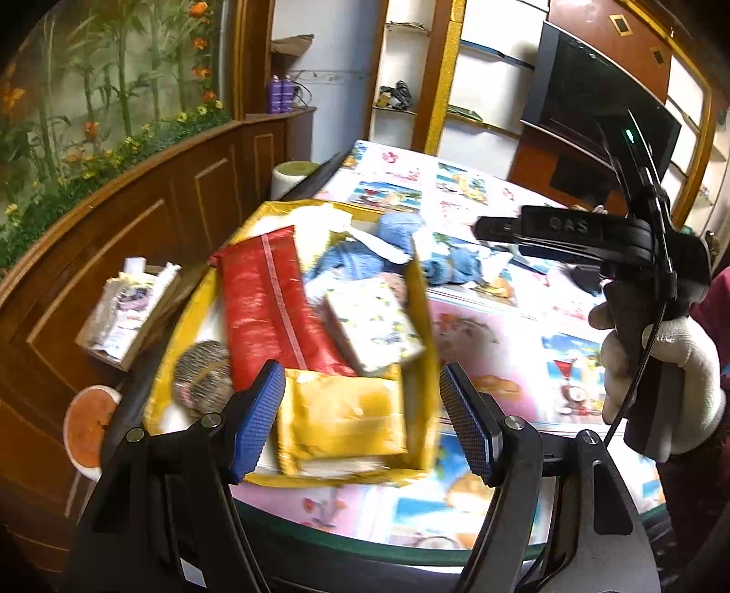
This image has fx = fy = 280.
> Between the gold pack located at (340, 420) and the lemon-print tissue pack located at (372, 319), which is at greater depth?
lemon-print tissue pack
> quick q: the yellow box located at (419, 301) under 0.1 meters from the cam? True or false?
false
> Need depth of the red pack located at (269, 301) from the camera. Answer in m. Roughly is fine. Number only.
0.20
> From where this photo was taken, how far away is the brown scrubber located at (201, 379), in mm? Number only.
155
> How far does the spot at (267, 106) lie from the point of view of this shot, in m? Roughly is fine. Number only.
1.17
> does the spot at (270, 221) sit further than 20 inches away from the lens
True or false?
false
